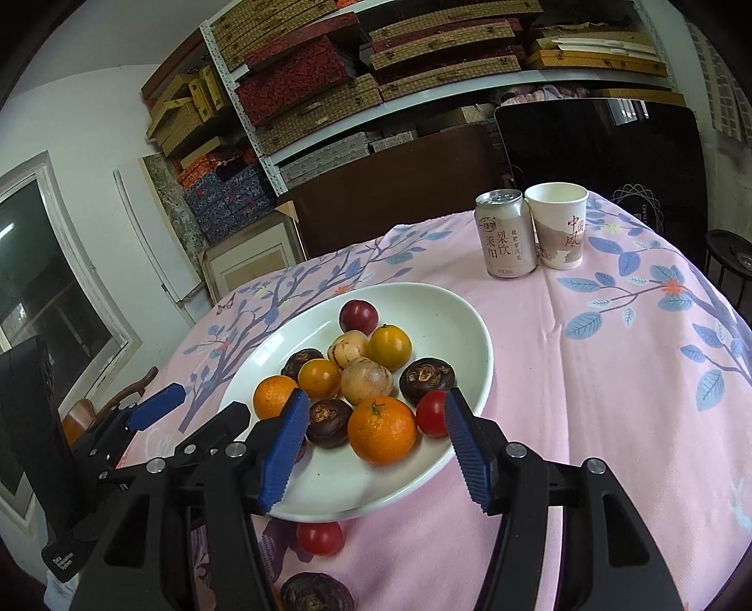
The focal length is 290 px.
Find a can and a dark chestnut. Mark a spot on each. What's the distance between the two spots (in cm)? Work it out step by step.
Can: at (502, 211), depth ≈ 26.0 cm
Dark chestnut: at (421, 376), depth ≈ 20.3 cm
Offset across the image ≈ 17.9 cm
Depth offset = 26.0 − 20.3 = 5.7 cm
Straight-line distance = √(offset across the image² + depth offset²) = √(17.9² + 5.7²) = 18.8 cm
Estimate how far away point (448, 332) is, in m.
0.251
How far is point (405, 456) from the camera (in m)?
0.179
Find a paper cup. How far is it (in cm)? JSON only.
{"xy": [557, 204], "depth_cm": 22.3}
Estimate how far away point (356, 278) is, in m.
0.442
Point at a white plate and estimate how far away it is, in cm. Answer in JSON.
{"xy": [330, 486], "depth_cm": 17.7}
